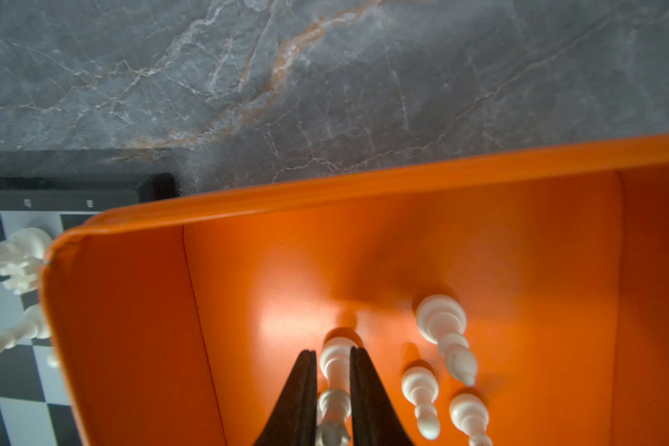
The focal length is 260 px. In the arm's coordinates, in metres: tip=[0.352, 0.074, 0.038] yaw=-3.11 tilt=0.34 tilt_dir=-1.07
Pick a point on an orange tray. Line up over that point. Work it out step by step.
Orange tray: pixel (190, 291)
Spot straight below the gripper: (337, 321)
Error right in the picture ≈ -0.072 m
Error up in the picture ≈ 0.011 m
Picture right, in the arm's axes = (cos(yaw), sin(yaw)) = (cos(-3.11), sin(-3.11)) = (-1.000, -0.032)
Picture up, in the arm's axes = (-sin(yaw), cos(yaw)) = (0.032, -1.000)
Move = error right × picture right + error up × picture up = -0.072 × (-1.000, -0.032) + 0.011 × (0.032, -1.000) = (0.072, -0.009) m
Target = tip + move = (0.352, 0.074) + (0.072, -0.009) = (0.424, 0.065) m
Length of the move = √(0.072² + (-0.009)²) = 0.073 m
Already lined up (within 0.02 m)? 0.073 ≥ 0.02, so no
